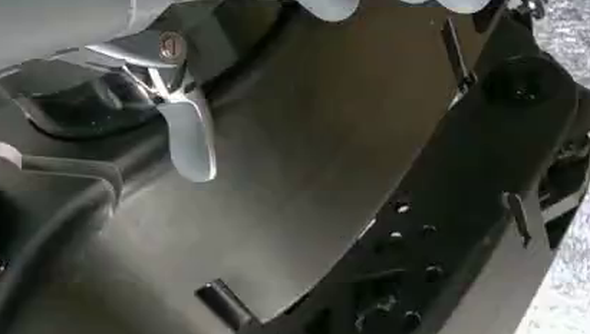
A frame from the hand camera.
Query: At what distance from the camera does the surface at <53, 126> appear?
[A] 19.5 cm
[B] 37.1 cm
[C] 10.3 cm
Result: A
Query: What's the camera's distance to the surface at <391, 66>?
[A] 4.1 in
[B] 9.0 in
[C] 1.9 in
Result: B
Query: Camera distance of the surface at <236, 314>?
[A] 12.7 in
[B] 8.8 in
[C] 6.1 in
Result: B
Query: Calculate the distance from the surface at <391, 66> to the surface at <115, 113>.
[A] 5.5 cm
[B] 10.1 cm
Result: B
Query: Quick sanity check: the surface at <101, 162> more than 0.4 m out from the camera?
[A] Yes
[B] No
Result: B
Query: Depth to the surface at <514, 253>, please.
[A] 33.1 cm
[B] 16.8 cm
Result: A
